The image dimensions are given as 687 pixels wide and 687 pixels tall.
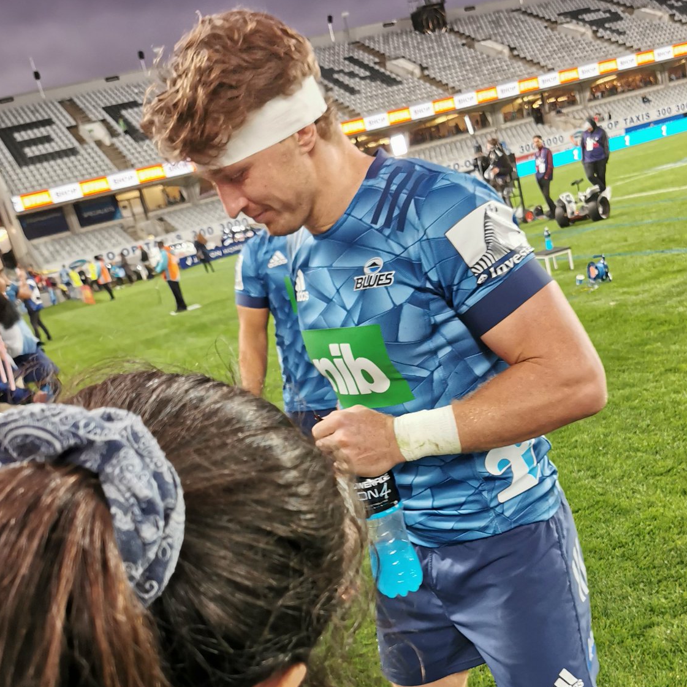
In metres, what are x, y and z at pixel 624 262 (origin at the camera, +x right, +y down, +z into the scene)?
(3.86, -1.11, 9.09)

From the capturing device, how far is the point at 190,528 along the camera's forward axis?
800 mm

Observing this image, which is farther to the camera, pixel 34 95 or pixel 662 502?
pixel 34 95

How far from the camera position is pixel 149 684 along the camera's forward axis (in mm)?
696

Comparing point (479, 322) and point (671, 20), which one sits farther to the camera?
point (671, 20)

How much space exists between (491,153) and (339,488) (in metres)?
15.4

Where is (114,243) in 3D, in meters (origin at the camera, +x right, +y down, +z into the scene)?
(-11.85, -5.16, 34.41)

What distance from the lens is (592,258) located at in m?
9.21

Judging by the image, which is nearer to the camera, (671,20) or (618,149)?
(618,149)

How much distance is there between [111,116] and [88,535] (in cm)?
4408

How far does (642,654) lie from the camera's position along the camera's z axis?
2.80m

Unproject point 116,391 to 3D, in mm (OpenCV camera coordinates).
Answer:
(-338, 71, 986)

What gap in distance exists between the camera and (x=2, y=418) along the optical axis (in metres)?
0.74

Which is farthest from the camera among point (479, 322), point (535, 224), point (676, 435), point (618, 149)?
point (618, 149)

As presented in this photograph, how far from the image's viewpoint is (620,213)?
12860 mm

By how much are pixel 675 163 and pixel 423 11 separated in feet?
116

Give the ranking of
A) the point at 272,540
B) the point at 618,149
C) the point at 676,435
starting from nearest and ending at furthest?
1. the point at 272,540
2. the point at 676,435
3. the point at 618,149

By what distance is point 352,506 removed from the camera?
1.16 meters

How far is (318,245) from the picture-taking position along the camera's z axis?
6.13ft

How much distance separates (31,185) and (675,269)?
34243 millimetres

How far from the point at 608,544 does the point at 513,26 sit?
5078 centimetres

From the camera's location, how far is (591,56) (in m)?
43.3

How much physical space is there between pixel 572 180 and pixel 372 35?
31.1m
